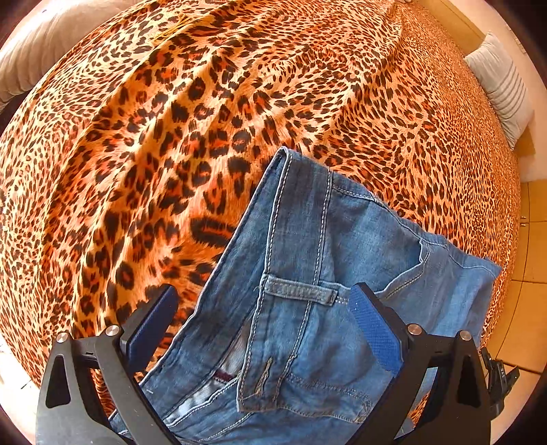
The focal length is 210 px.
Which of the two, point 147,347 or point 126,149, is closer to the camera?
point 147,347

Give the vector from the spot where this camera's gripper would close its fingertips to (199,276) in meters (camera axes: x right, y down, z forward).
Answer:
(-0.050, 0.004, 0.022)

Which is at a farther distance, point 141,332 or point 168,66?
point 168,66

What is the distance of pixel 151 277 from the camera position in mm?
145

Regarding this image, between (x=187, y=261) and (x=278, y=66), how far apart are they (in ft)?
0.705

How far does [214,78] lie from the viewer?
167 millimetres

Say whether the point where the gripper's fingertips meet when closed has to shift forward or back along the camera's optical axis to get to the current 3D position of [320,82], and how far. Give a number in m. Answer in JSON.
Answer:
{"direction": "forward", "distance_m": 0.065}

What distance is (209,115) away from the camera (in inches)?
6.34

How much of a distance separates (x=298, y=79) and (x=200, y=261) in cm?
20.8

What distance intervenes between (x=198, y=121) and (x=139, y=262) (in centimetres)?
12.8

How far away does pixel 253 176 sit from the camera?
0.166m

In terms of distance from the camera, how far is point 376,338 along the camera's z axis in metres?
0.073

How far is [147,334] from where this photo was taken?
0.070 m

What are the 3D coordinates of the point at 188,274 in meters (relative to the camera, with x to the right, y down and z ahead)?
(-0.059, 0.037, 0.151)

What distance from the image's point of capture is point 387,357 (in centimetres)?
5.9

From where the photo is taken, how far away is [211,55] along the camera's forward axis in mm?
163

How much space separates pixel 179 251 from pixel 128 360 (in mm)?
105

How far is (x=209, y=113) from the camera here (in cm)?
16.2

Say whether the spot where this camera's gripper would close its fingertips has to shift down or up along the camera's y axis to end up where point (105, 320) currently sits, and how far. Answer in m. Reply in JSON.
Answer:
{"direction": "down", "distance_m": 0.048}

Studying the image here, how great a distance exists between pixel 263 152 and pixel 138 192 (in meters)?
0.110

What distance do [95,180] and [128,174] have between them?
0.125 ft

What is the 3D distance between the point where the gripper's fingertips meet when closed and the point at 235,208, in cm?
6.2

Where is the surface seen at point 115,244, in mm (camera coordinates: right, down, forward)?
(-124, 16, 141)

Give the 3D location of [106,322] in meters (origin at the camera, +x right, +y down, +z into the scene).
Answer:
(-0.137, 0.083, 0.129)

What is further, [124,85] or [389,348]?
[124,85]
